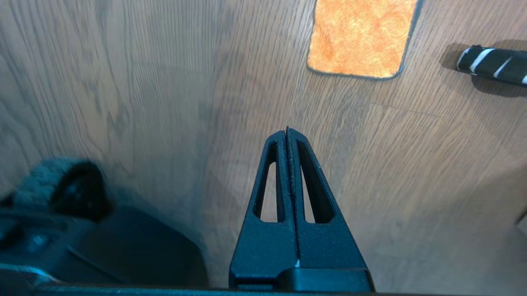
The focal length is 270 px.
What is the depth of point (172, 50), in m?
0.39
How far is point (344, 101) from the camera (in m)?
0.41
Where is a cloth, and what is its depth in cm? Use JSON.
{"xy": [362, 37], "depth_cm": 36.5}
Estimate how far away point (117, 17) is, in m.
0.38
